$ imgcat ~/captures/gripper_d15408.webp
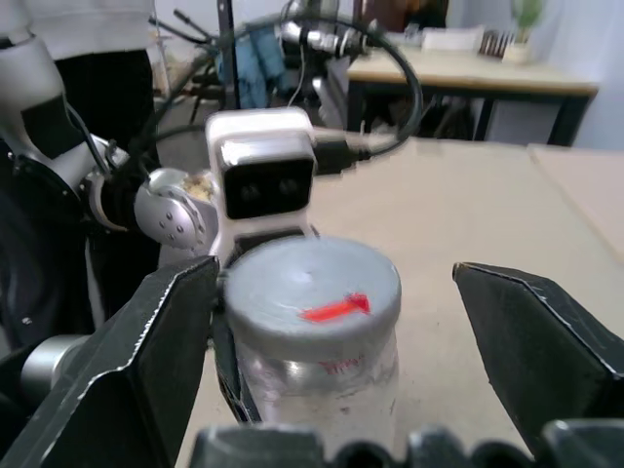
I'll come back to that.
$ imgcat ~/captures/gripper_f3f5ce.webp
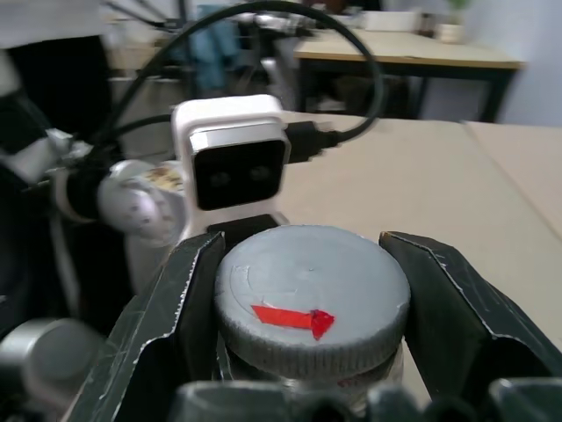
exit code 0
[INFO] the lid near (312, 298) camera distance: 76 mm
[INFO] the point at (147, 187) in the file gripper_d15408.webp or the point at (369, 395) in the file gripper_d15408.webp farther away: The point at (147, 187) in the file gripper_d15408.webp
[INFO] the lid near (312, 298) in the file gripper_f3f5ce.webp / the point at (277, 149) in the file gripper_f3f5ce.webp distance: 84 mm
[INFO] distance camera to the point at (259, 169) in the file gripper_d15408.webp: 163 mm
